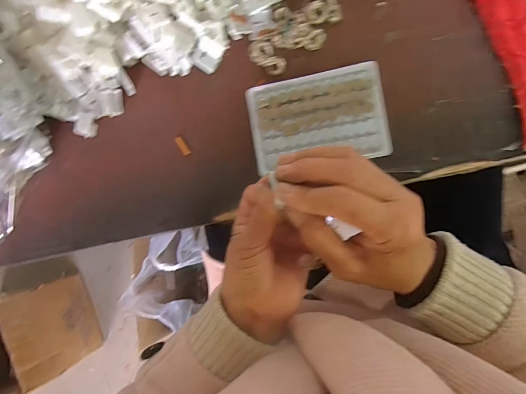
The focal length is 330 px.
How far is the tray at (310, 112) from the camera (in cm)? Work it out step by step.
Endpoints: (251, 130), (386, 107)
True size ≈ 13.9 cm
Size in the image = √((386 - 251)² + (130 - 107)²) = 137 px
Distance from the camera = focal length · true size / size in the image = 330 · 13.9 / 137 = 33.5 cm
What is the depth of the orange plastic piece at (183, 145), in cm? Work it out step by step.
Endpoints: (177, 136), (188, 155)
True size ≈ 2.4 cm
Size in the image = √((188 - 177)² + (155 - 136)²) = 22 px
Distance from the camera = focal length · true size / size in the image = 330 · 2.4 / 22 = 36.0 cm
